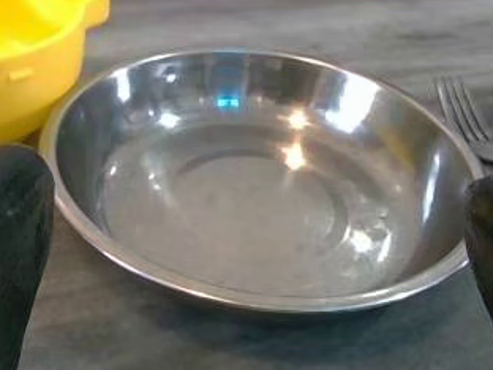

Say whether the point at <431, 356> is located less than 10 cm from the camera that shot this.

no

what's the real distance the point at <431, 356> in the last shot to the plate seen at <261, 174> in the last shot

That's roughly 9.9 cm.

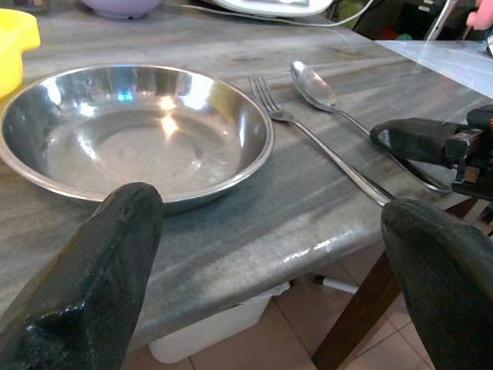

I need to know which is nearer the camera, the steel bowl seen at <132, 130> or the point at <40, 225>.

That would be the point at <40, 225>.

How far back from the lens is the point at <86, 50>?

The depth is 34.9 cm.

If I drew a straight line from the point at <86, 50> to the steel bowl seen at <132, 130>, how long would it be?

My estimate is 16.7 cm.

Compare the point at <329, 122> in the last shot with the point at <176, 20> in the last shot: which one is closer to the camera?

Closer: the point at <329, 122> in the last shot

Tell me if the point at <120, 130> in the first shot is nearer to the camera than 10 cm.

no

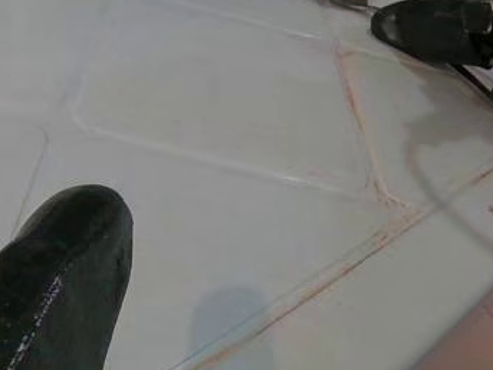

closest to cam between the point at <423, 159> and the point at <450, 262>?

The nearer one is the point at <450, 262>.

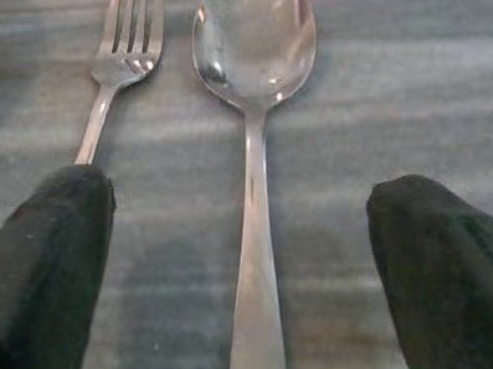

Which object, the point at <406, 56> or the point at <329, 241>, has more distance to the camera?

I think the point at <406, 56>.

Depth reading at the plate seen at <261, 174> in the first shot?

Roughly 26.7 cm from the viewpoint.

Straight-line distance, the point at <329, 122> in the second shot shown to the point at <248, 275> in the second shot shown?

roughly 19.5 cm

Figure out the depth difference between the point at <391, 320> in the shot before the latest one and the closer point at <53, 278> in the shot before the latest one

Just about 9.6 cm.

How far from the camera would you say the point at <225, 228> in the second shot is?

About 19.5 cm.

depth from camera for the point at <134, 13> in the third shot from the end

The camera is 43.9 cm from the point at <134, 13> in the third shot from the end.

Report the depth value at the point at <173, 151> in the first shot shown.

26.7 cm or so.

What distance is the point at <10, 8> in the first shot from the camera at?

Estimated at 28.3 cm.

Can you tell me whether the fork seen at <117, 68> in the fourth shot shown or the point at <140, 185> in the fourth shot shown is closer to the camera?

Pretty sure it's the point at <140, 185> in the fourth shot shown.

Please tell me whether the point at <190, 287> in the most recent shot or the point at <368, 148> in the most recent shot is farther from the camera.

The point at <368, 148> in the most recent shot is the more distant one.

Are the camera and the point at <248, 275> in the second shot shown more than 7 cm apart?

yes

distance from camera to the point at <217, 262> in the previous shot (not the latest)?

The camera is 16.9 cm from the point at <217, 262> in the previous shot (not the latest).

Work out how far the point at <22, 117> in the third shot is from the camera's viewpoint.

That's 19.7 cm.

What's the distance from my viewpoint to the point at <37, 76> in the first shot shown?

The camera is 22.5 cm from the point at <37, 76> in the first shot shown.

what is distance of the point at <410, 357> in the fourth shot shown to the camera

9.0 cm, roughly.

